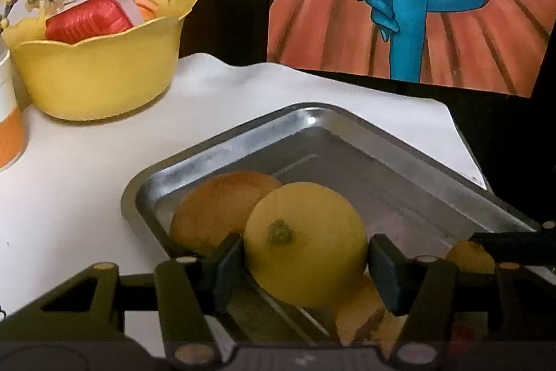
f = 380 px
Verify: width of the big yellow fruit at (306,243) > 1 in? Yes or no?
yes
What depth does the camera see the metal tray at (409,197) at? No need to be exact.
From the viewpoint of this photo, the metal tray at (409,197) is 10 in away.
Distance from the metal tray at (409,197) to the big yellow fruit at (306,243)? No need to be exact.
The segment joining the big yellow fruit at (306,243) and the metal tray at (409,197) has a length of 6 in.
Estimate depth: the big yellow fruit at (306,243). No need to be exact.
The camera's distance to the big yellow fruit at (306,243) comes out to 6 in.
